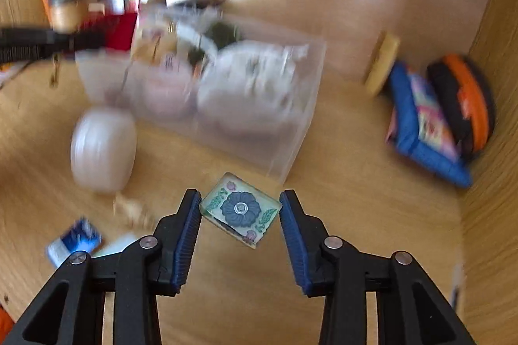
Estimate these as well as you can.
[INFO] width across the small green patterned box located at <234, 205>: 3.1 centimetres
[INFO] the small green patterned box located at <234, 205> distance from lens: 10.8 centimetres
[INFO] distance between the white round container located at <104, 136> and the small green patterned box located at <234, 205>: 10.5 centimetres
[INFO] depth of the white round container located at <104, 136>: 14.9 centimetres
